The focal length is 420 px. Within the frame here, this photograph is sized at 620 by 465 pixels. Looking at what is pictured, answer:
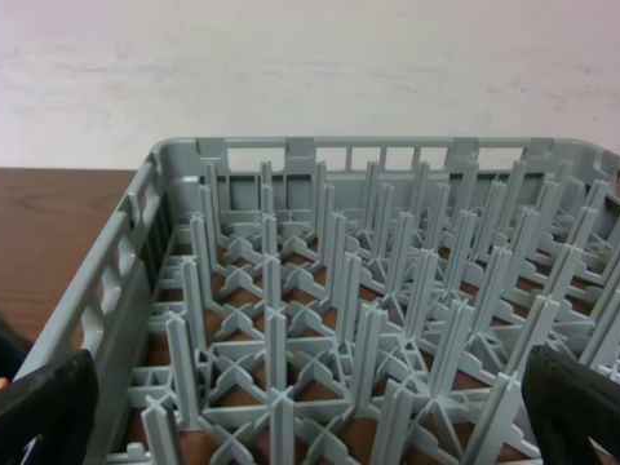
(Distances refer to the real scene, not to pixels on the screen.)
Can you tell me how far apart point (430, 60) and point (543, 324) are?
40.6 centimetres

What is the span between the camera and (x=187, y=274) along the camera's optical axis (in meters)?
0.270

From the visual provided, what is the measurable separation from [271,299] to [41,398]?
0.210m

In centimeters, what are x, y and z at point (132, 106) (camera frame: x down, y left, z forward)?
(-16.8, 23.8, 55.8)

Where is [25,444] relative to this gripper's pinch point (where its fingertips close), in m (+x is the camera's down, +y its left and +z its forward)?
(0.001, 0.048, -0.025)

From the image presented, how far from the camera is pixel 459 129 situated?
23.32 inches

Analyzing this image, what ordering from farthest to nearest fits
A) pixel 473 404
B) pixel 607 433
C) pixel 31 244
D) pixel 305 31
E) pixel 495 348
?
pixel 305 31, pixel 31 244, pixel 495 348, pixel 473 404, pixel 607 433

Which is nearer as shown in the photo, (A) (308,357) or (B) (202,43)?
(A) (308,357)

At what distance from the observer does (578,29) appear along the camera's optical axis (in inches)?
20.96

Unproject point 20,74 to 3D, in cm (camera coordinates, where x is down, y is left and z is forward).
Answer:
(-20.4, 37.4, 53.5)

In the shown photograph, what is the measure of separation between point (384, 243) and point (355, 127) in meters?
0.229

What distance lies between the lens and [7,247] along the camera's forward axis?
1.388 feet

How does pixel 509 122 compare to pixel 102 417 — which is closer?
pixel 102 417

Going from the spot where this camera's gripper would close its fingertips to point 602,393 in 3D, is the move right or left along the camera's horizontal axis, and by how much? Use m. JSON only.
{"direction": "right", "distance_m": 0.051}

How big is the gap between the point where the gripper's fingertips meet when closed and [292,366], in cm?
21.3

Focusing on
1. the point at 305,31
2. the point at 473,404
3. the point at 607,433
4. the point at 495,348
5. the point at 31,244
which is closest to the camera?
the point at 607,433

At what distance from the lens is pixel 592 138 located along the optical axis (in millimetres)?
608

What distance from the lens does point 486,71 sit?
55.4 cm

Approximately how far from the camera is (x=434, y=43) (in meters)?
0.534

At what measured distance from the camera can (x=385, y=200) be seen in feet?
1.371

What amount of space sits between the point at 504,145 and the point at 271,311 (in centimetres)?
36.6

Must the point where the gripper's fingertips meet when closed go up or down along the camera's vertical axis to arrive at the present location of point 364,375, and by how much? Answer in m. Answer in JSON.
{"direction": "down", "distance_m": 0.053}

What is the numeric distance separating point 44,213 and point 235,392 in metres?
0.353

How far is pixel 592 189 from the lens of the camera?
17.97 inches

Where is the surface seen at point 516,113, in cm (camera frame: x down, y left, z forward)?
(-16.8, -28.9, 58.5)

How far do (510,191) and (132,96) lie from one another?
485 mm

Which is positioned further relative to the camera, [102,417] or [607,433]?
[102,417]
